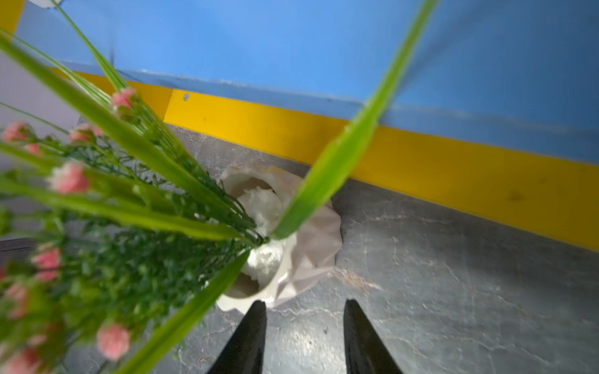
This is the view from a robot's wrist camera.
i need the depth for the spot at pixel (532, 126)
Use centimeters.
3.6 centimeters or so.

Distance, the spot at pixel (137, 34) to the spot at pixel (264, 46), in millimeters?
70 millimeters or so.

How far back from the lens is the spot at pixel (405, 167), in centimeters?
Maybe 16.4 centimeters.

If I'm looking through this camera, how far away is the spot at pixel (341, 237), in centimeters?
The camera is 18.5 centimeters from the spot at pixel (341, 237).

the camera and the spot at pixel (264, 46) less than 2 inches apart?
no

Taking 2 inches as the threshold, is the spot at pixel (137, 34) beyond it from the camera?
yes

